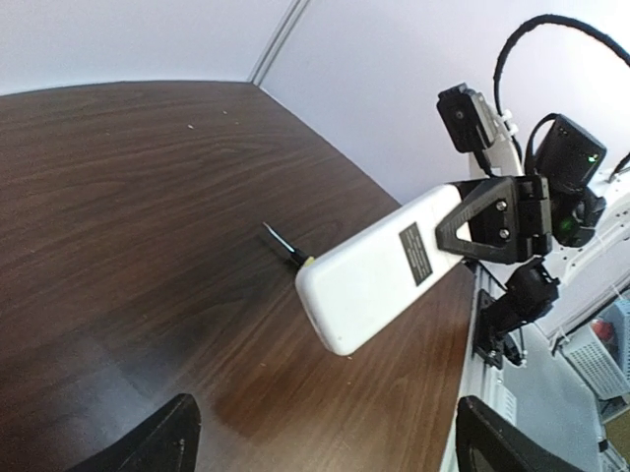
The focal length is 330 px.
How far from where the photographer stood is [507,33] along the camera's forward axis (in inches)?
19.90

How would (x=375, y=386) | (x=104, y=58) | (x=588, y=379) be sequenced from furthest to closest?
(x=588, y=379), (x=104, y=58), (x=375, y=386)

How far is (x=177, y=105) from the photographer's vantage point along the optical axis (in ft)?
1.589

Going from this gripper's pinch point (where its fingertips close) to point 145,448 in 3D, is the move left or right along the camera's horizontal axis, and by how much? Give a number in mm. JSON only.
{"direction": "left", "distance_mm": 44}

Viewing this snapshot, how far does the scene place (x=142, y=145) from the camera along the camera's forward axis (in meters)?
0.372

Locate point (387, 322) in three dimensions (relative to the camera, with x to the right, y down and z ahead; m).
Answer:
(0.036, 0.043, 0.182)

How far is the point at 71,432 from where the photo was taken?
5.75 inches

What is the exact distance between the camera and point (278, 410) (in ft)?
0.805

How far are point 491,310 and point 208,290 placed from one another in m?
0.469

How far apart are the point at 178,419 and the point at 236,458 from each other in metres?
0.160

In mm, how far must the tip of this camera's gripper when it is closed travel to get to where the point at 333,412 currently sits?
202

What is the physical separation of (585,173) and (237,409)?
14.32 inches

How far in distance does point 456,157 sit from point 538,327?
1.526 feet

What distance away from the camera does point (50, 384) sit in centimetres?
15.6

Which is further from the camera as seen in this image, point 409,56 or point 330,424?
point 409,56

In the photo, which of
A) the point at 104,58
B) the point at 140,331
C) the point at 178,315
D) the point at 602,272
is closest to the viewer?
the point at 140,331

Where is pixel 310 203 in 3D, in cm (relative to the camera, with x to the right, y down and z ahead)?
(-2.0, -6.4, 49.4)

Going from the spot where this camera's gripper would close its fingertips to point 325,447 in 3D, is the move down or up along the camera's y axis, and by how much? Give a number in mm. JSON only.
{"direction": "down", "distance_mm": 116}

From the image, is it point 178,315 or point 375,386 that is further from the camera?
point 375,386

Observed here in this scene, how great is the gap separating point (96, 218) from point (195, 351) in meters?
0.160

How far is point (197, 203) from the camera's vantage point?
1.183ft

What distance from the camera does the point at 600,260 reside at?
1.870ft

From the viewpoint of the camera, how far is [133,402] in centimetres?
18.6

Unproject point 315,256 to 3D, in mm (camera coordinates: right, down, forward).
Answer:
(-10, 13, 413)

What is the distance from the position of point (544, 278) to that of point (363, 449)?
0.385m

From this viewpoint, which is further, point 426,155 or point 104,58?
point 426,155

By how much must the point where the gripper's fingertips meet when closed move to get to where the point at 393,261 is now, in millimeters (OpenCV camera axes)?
(38, -44, 89)
